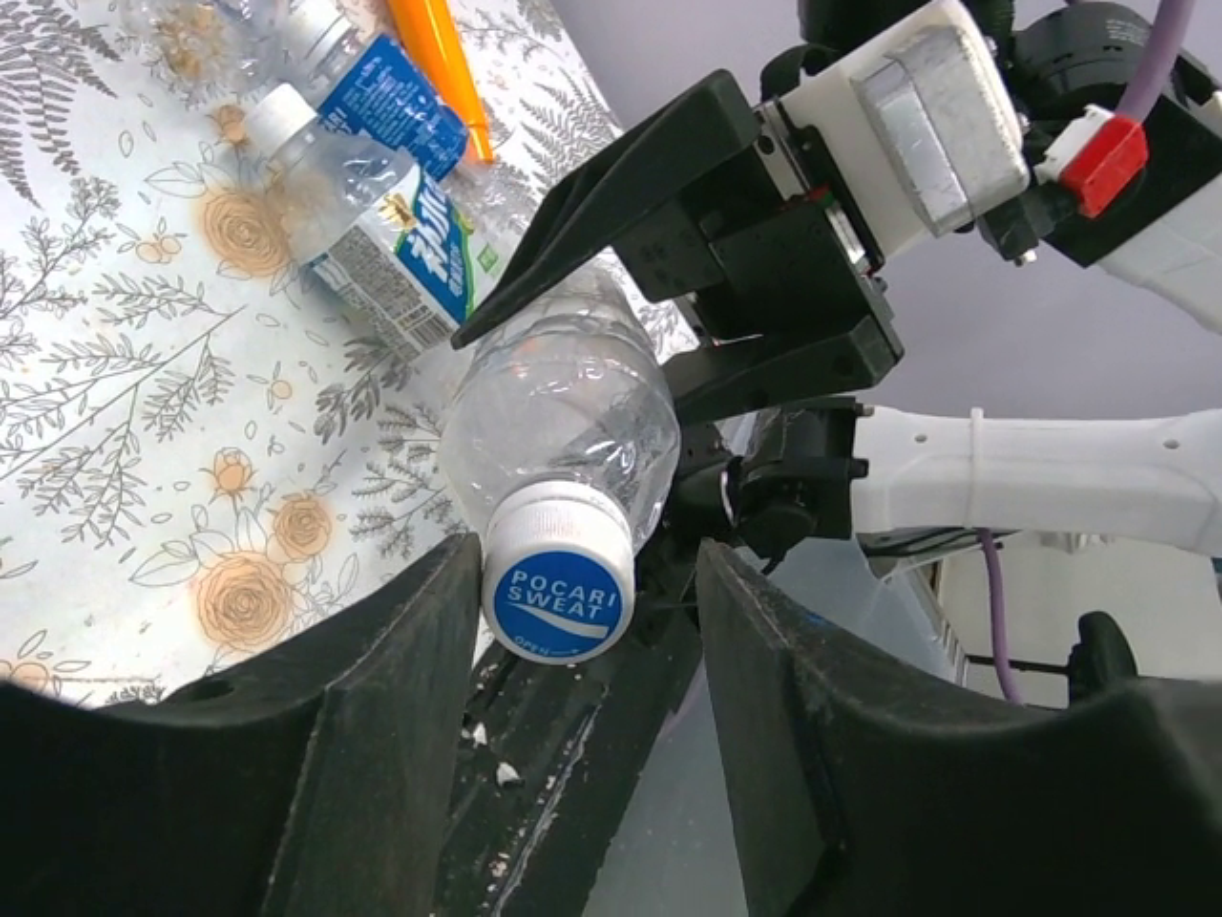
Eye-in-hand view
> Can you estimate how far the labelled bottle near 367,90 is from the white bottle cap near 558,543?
31.1 cm
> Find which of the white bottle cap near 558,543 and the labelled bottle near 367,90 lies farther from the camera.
the labelled bottle
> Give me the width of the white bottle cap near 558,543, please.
2.8 cm
